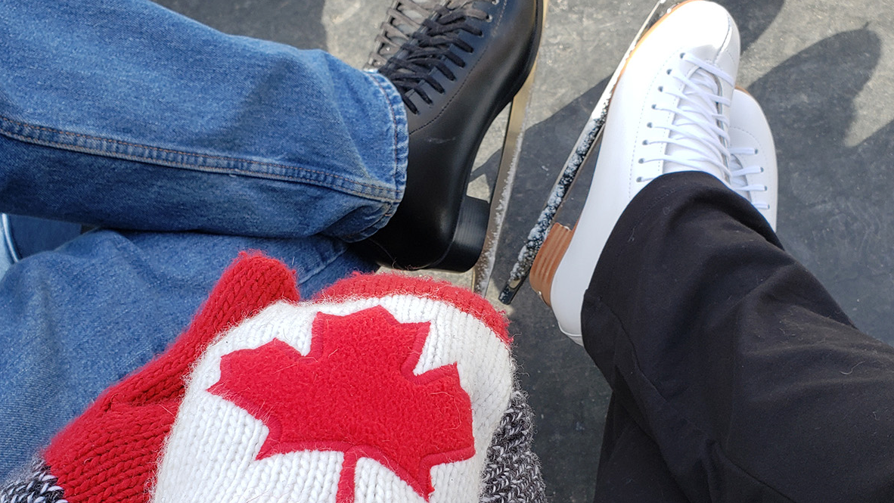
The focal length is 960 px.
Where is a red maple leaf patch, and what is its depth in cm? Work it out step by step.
Position in the image: (355, 397)
Opposite edges: (219, 367), (473, 430)
Span in pixels = √((473 − 219)² + (430 − 367)²) = 262 px
True span ≈ 10.6 cm
Depth = focal length × true span / span in pixels = 960 × 10.6 / 262 = 38.8 cm
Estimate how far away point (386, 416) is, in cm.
38.6
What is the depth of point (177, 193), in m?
0.568
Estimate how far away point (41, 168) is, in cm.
53.5
